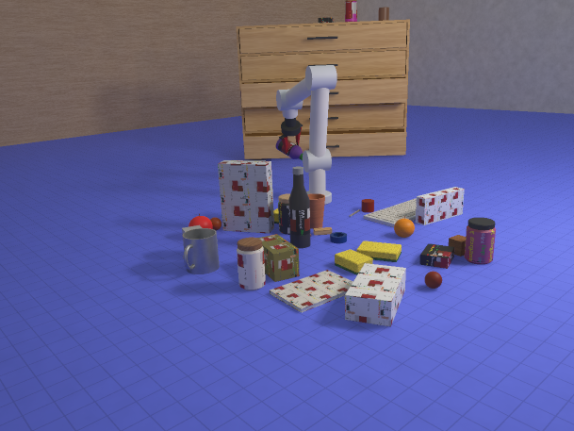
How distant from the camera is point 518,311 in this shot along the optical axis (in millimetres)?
1059

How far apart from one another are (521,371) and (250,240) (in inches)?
24.95

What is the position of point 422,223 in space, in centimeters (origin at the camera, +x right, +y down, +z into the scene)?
(43.4, 2.7, 161.2)

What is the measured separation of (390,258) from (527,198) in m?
0.818

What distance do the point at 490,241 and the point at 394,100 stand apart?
148.0cm

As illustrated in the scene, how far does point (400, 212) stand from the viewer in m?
1.693

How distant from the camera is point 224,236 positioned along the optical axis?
1587 millimetres

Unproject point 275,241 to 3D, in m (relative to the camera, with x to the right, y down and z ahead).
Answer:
(-0.029, 0.068, 1.303)

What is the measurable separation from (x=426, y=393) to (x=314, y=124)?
1142 millimetres

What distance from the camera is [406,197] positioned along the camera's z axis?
6.323 ft

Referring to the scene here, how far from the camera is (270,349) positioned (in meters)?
0.961

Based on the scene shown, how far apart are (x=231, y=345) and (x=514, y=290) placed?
659mm

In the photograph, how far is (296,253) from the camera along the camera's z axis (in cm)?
125.3

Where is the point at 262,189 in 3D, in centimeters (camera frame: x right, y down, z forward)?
(-7.5, -8.1, 155.5)

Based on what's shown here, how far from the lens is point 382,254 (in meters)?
1.343

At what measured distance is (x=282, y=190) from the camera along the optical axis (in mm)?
2109

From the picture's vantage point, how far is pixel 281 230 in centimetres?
158.2

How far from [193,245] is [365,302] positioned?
48.5 cm

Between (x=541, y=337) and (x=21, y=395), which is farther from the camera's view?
(x=541, y=337)
